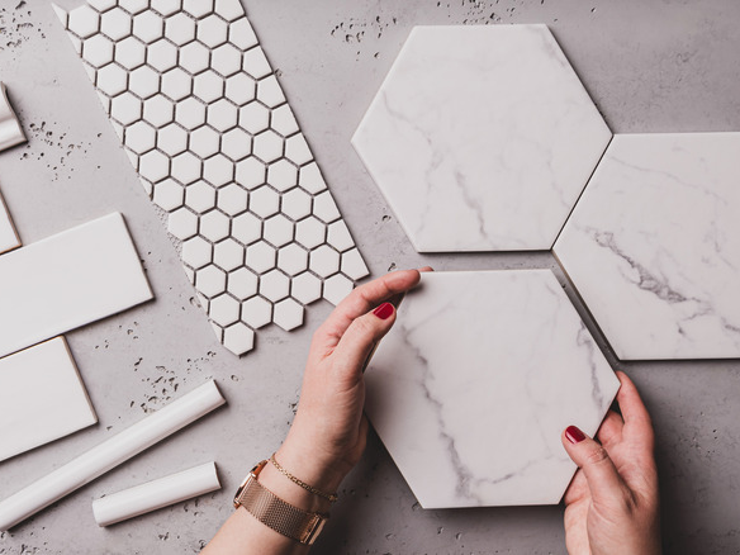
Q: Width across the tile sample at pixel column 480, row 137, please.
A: About 175mm.
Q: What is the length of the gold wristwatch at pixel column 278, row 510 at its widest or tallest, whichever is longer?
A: It's 65mm long.
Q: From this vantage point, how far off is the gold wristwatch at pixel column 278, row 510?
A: That's 481mm.
